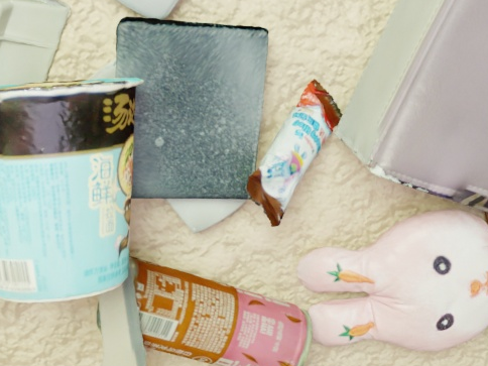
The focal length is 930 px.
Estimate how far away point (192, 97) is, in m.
0.59
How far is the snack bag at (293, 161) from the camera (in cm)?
62.4
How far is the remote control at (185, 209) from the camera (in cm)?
62.2
